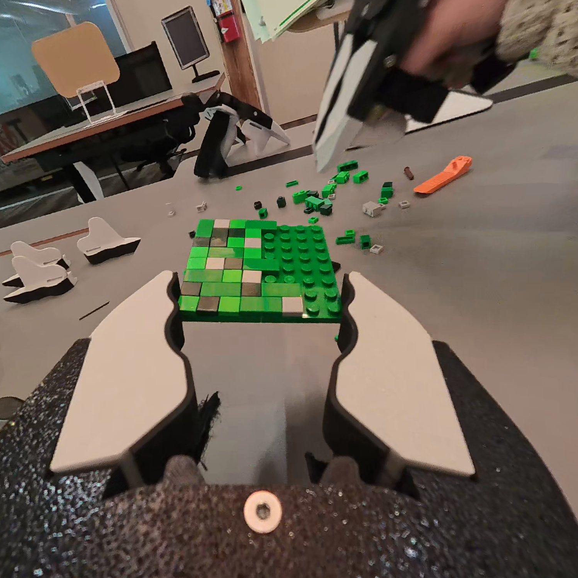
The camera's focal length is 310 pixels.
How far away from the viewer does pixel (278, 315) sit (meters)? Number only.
0.117
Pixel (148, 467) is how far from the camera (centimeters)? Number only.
6.3
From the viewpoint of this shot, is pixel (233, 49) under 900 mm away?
no
